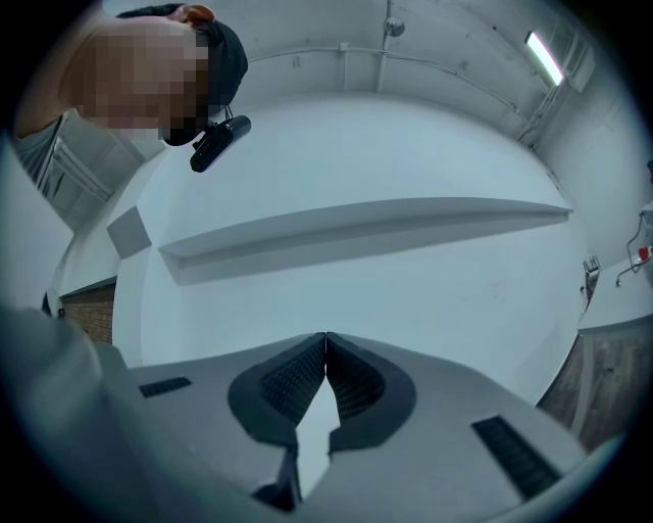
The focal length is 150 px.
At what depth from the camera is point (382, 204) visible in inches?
22.00

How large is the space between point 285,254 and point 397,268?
1.582ft

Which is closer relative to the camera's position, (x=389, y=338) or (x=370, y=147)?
(x=389, y=338)

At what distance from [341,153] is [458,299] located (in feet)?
2.742

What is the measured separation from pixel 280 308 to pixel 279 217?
0.350 m

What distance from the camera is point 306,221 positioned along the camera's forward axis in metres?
0.590

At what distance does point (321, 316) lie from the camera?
55.8 cm

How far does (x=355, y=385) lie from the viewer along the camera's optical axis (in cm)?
7.5

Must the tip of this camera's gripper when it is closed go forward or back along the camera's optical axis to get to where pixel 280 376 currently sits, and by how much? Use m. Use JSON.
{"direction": "back", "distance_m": 0.041}

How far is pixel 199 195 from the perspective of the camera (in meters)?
0.583

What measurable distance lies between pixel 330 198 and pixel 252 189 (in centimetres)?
33.1

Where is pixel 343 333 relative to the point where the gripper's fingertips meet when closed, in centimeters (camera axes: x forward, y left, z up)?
(42.5, -6.7, -21.1)

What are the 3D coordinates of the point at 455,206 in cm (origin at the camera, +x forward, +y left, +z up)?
(61.6, -64.5, 27.3)

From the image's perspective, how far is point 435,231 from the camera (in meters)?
0.671

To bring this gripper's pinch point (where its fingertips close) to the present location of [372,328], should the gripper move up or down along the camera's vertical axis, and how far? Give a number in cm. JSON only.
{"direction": "down", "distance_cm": 19.7}

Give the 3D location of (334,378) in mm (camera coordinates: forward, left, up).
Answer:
(94, -5, -83)

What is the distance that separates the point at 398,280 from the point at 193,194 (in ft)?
3.418

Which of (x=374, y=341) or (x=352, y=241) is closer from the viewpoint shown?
(x=374, y=341)

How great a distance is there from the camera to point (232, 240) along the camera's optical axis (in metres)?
0.611

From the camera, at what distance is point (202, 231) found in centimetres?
52.1

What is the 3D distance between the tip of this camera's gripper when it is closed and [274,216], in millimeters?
508

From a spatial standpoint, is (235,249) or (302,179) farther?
(235,249)

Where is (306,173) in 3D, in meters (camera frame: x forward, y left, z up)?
(0.586, 0.084, 0.367)

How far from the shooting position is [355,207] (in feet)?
1.822

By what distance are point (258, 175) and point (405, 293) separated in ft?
2.623
